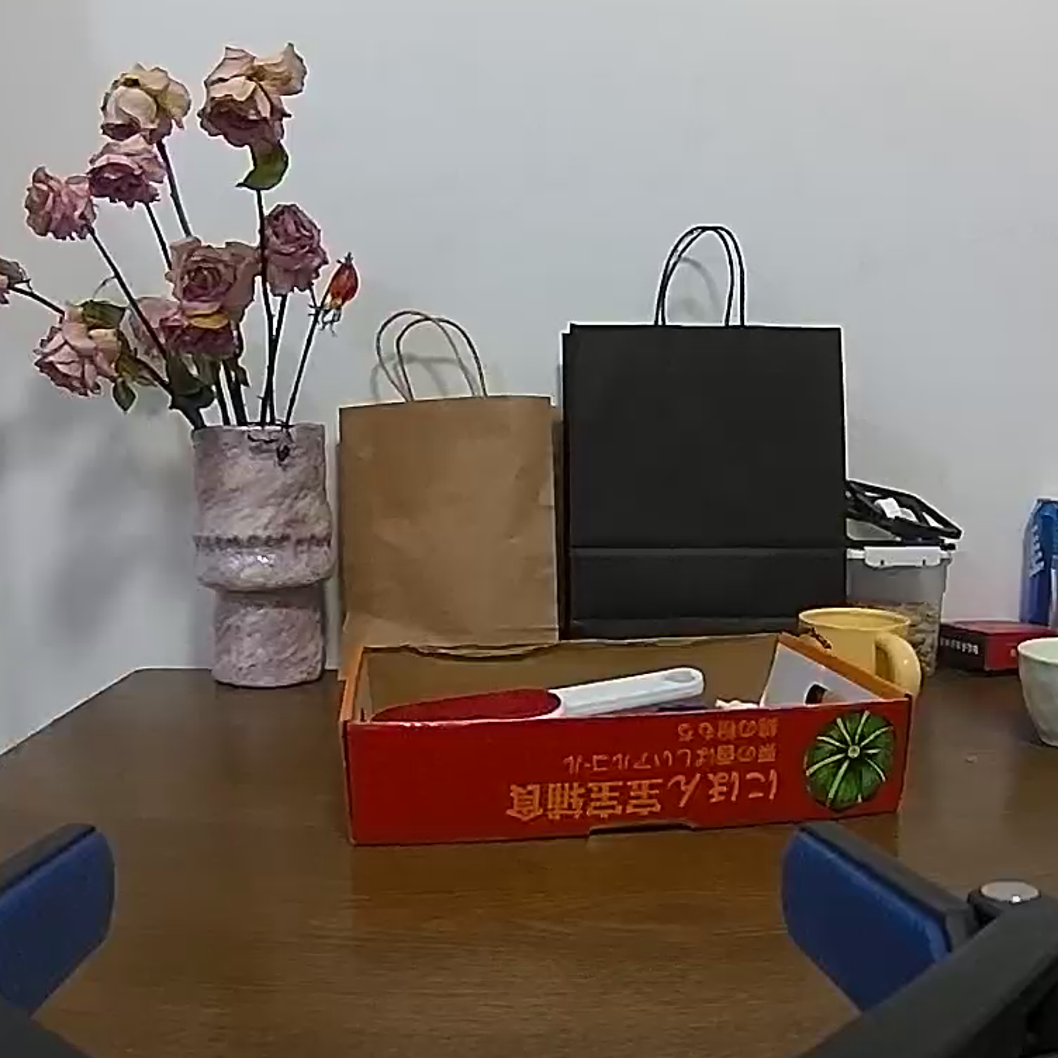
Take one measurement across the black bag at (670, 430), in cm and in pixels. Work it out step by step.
Real span: about 25.4 cm
Endpoints: (564, 434), (842, 426)
Apparent span = sqrt((842 - 564)^2 + (434 - 426)^2) = 278 px
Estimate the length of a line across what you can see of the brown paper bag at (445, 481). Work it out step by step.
Real span: about 20.6 cm
Endpoints: (339, 485), (552, 479)
Apparent span = sqrt((552 - 339)^2 + (485 - 479)^2) = 213 px
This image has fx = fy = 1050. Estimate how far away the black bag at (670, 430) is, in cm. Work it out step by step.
Distance from the camera = focal length * real span / apparent span = 1050 * 25.4 / 278 = 95.9 cm
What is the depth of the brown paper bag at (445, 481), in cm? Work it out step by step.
Distance from the camera = focal length * real span / apparent span = 1050 * 20.6 / 213 = 101.5 cm
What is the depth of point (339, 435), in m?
1.020
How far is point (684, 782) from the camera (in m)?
0.564
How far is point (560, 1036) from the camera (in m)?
0.364
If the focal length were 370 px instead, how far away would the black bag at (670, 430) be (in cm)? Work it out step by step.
Distance from the camera = focal length * real span / apparent span = 370 * 25.4 / 278 = 33.8 cm
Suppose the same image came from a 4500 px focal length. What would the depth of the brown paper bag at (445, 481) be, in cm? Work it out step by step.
Distance from the camera = focal length * real span / apparent span = 4500 * 20.6 / 213 = 435.2 cm
